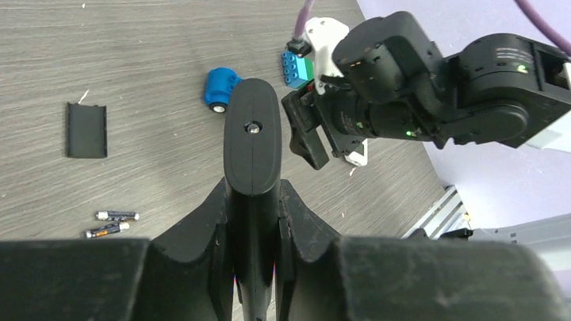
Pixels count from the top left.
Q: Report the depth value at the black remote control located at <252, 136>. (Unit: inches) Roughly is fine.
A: Its depth is about 3 in.
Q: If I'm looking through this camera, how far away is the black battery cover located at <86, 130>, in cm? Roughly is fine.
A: I'd estimate 37 cm.
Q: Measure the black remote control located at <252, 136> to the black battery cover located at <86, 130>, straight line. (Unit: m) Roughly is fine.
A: Roughly 0.34 m in a straight line.
